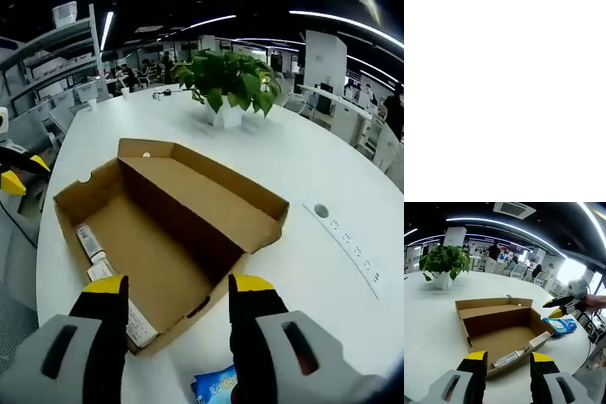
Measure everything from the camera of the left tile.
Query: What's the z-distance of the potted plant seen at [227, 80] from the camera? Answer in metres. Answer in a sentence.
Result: The potted plant seen at [227, 80] sits 0.435 m from the camera.
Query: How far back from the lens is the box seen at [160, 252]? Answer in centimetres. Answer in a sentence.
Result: Seen from the camera, the box seen at [160, 252] lies at a depth of 26.6 cm.
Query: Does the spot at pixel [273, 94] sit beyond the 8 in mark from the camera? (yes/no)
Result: Yes.
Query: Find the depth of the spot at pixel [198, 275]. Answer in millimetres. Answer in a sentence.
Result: The spot at pixel [198, 275] appears at a camera distance of 242 mm.
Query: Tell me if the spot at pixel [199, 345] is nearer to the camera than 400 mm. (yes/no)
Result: Yes.
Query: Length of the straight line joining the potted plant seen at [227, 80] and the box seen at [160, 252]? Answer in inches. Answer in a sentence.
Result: The potted plant seen at [227, 80] and the box seen at [160, 252] sit about 19.5 in from each other.
